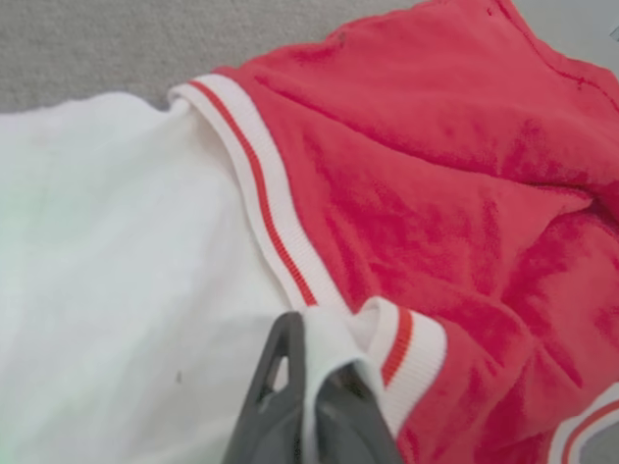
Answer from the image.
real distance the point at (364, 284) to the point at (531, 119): 13 cm
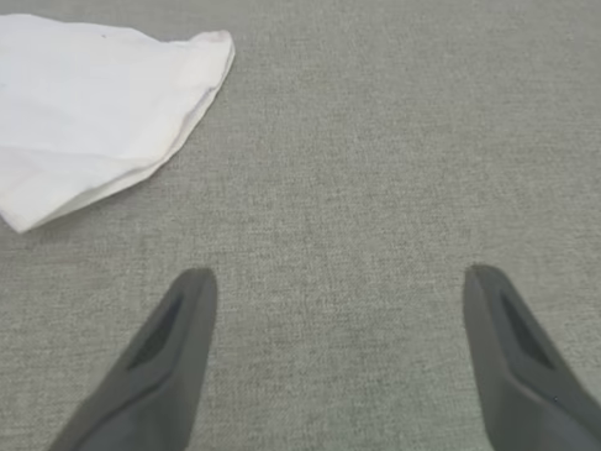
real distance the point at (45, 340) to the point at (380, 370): 10 cm
